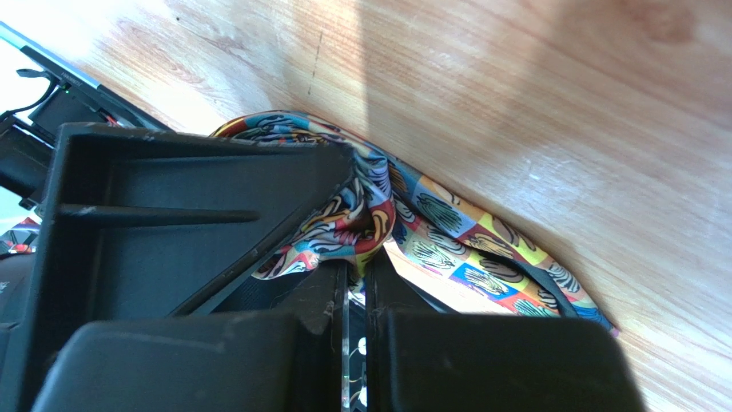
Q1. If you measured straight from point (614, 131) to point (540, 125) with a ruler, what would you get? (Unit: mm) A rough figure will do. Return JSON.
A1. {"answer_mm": 12}

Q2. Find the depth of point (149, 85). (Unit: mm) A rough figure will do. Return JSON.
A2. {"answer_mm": 242}

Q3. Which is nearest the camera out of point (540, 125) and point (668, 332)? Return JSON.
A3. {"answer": "point (540, 125)"}

